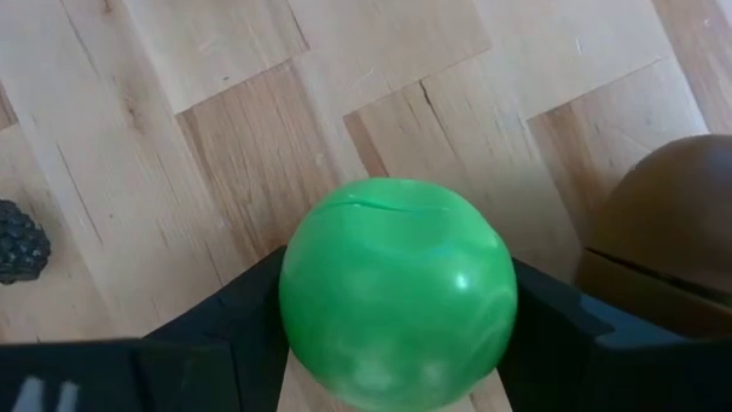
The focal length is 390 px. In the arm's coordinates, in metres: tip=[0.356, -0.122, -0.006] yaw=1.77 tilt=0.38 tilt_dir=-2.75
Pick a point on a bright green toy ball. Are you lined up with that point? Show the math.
Bright green toy ball: at (398, 290)
Going straight down, the gripper lands at: (390, 262)
Gap right in the picture ≈ 0.001 m
Gap up in the picture ≈ 0.001 m
Picture right, in the arm's axes = (cos(yaw), sin(yaw)) = (cos(1.77), sin(1.77)) = (-0.198, 0.980)
Picture up, in the arm's axes = (-sin(yaw), cos(yaw)) = (-0.980, -0.198)
Move = gap right × picture right + gap up × picture up = 0.001 × (-0.198, 0.980) + 0.001 × (-0.980, -0.198) = (-0.001, 0.001) m
Target = tip + move = (0.356, -0.122) + (-0.001, 0.001) = (0.355, -0.121) m
Length of the move = √((-0.001)² + 0.001²) = 0.001 m
Lined up (within 0.02 m)? 0.001 < 0.02, so yes
